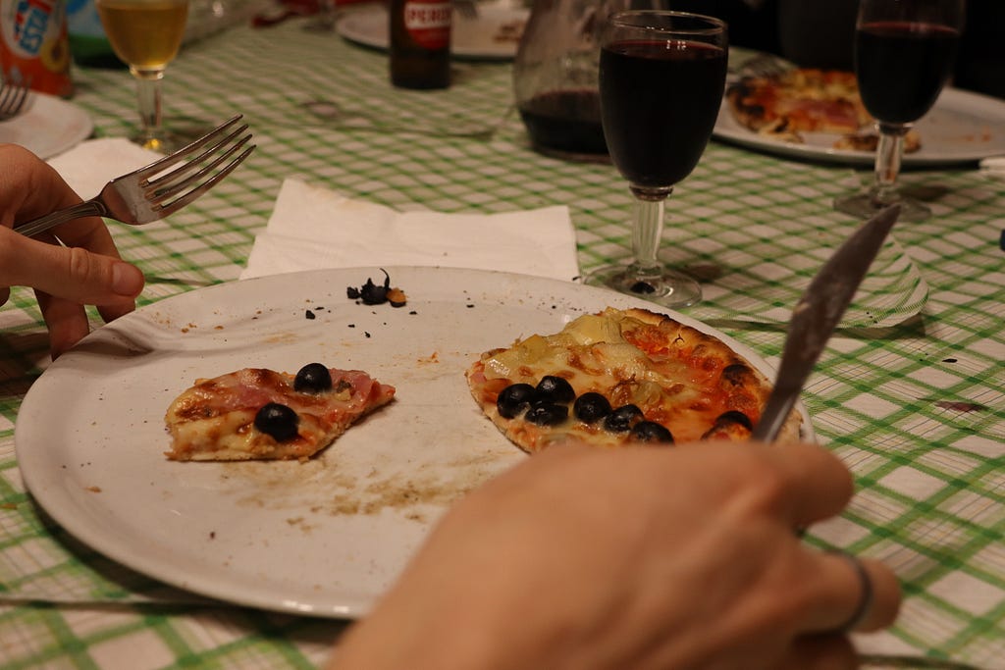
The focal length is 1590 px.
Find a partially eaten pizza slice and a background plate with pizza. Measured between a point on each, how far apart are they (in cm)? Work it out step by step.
Partially eaten pizza slice: at (620, 384), depth ≈ 66.3 cm
Background plate with pizza: at (287, 502), depth ≈ 59.2 cm
Difference in the image plane ≈ 13.6 cm
Depth difference = 66.3 - 59.2 = 7.1 cm
Straight-line distance = √(difference in the image plane² + depth difference²) = √(13.6² + 7.1²) = 15.3 cm
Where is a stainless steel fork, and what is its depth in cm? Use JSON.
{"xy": [159, 182], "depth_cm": 72.8}
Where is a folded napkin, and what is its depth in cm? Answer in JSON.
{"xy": [407, 236], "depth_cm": 86.2}
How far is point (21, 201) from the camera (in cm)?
70.5
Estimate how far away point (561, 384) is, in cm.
65.7
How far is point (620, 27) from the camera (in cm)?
77.5
